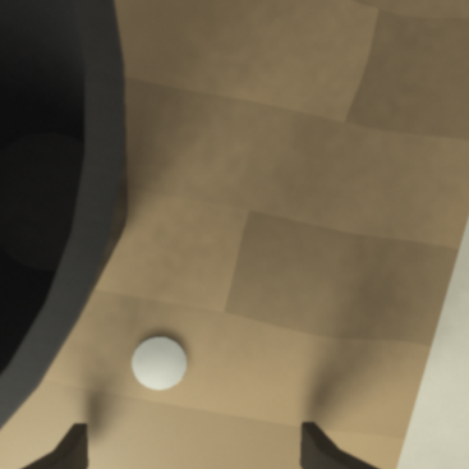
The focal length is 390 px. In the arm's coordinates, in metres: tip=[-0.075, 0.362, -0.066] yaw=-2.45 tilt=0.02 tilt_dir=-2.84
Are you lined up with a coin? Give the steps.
Coin: pixel (159, 362)
Where the gripper would land: (193, 434)
Error right in the image ≈ -0.014 m
Error up in the image ≈ 0.031 m
Image right, in the arm's axes = (cos(yaw), sin(yaw)) = (cos(-2.45), sin(-2.45)) = (-0.770, -0.638)
Image up, in the arm's axes = (-sin(yaw), cos(yaw)) = (0.638, -0.770)
Move = error right × image right + error up × image up = -0.014 × (-0.770, -0.638) + 0.031 × (0.638, -0.770) = (0.031, -0.015) m
Goal = tip + move = (-0.075, 0.362) + (0.031, -0.015) = (-0.044, 0.347) m
Length of the move = √(0.031² + (-0.015)²) = 0.034 m
Lined up (within 0.02 m)? 0.034 ≥ 0.02, so no
